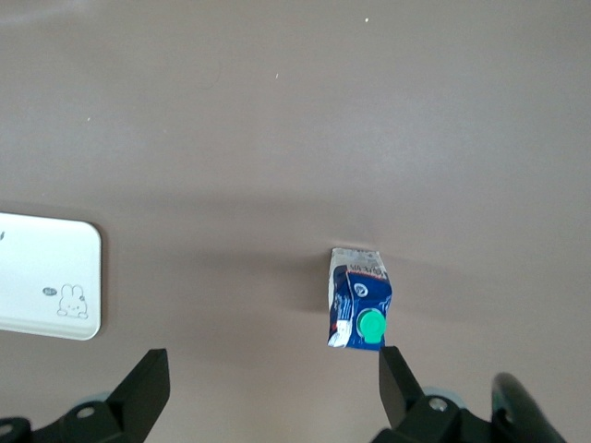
the green cap real width = 3.0 cm
